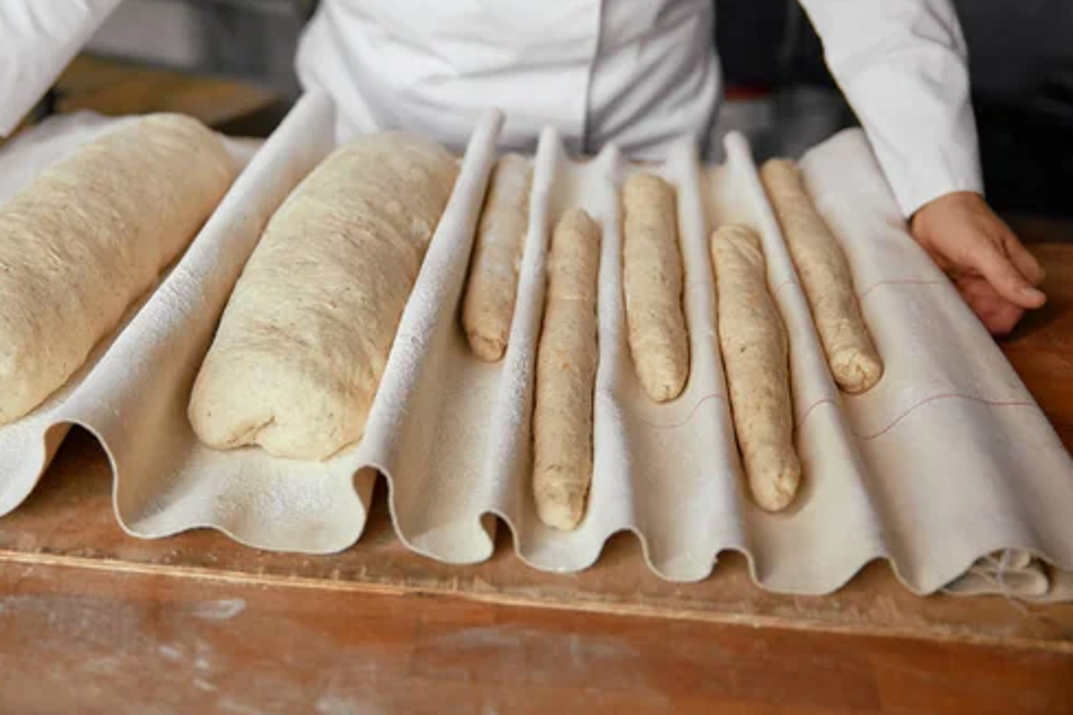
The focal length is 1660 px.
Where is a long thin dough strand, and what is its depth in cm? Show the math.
Position in the image: (568, 375)
Edges: (559, 526), (577, 207)
Size in pixels = sqrt((577 - 559)^2 + (526 - 207)^2) = 320 px
Actual size ≈ 21.3 cm
Depth = focal length * actual size / size in pixels = 1660 * 21.3 / 320 = 110.5 cm
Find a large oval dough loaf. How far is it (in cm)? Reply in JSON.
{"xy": [53, 273], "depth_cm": 114.9}
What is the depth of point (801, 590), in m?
0.981
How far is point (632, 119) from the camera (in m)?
1.572
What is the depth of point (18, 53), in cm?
143.0
